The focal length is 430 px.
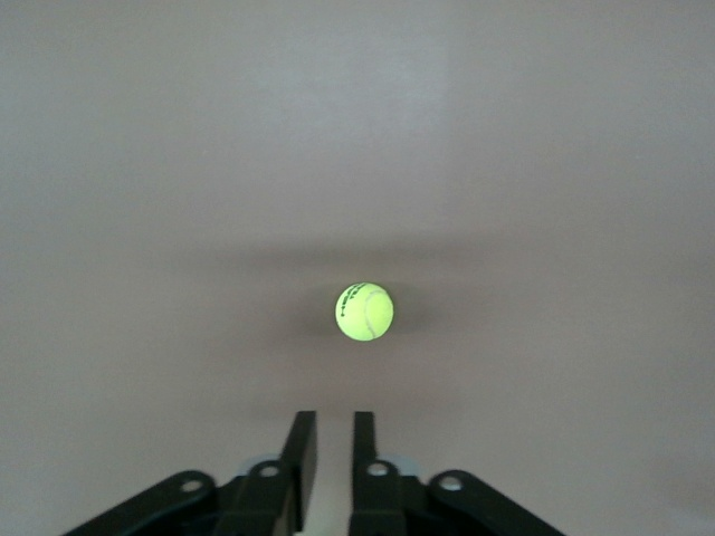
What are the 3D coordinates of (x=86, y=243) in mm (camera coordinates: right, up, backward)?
(-321, 34, -502)

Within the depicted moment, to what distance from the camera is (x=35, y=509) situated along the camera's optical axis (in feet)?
1.971

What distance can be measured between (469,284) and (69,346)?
0.501 meters

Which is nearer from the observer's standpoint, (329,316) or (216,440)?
(329,316)

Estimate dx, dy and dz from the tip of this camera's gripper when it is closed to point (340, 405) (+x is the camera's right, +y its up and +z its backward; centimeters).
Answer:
(-1.7, -11.1, -39.8)

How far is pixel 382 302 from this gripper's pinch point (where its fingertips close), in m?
0.321

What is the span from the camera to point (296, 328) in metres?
0.535

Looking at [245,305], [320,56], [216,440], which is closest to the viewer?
[320,56]

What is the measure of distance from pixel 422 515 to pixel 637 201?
0.512 meters

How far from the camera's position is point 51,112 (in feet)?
1.521

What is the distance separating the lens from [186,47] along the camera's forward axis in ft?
1.470

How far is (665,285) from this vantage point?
52.2 centimetres

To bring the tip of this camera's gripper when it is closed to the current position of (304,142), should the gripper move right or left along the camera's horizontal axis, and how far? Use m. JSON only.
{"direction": "left", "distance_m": 0.052}

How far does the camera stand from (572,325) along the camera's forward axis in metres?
0.535

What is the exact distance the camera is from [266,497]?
10.8cm

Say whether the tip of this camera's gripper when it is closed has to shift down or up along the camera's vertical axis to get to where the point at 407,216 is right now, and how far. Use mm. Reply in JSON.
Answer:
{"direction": "up", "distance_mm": 127}

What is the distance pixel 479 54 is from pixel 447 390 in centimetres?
39.6

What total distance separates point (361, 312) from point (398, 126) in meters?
0.206

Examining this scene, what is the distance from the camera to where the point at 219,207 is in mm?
493

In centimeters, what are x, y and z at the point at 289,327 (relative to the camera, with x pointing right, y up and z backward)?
(-8.8, -6.8, -53.4)

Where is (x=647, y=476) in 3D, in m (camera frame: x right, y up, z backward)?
(0.396, -0.282, -0.594)

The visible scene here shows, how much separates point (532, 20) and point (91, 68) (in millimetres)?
464

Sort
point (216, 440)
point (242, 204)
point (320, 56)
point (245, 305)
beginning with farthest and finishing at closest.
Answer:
point (216, 440) → point (245, 305) → point (242, 204) → point (320, 56)

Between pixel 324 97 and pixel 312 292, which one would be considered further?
pixel 312 292

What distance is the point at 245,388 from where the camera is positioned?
554 millimetres

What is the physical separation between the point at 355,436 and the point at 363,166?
375mm
